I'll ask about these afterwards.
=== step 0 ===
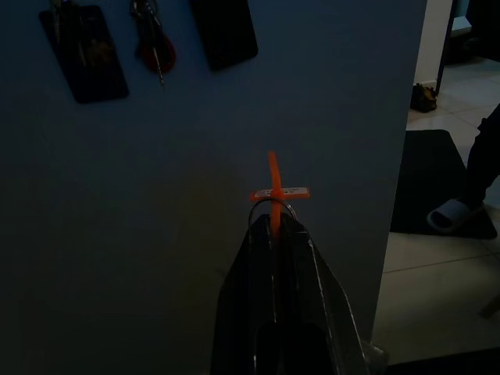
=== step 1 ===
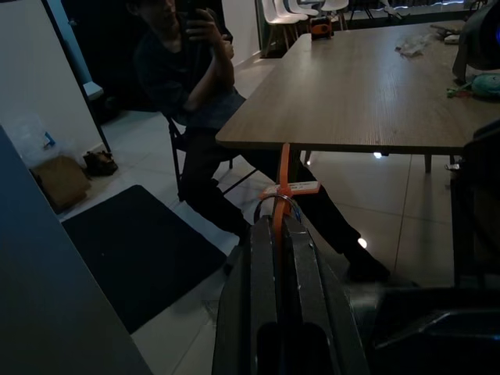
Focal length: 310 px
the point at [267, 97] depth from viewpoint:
85.7 centimeters
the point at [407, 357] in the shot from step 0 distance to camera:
86.6 centimeters
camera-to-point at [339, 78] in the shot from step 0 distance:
42.1 centimeters
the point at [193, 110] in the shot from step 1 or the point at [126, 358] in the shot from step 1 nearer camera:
The point at [126, 358] in the shot from step 1
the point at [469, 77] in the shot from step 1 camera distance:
73.3 centimeters
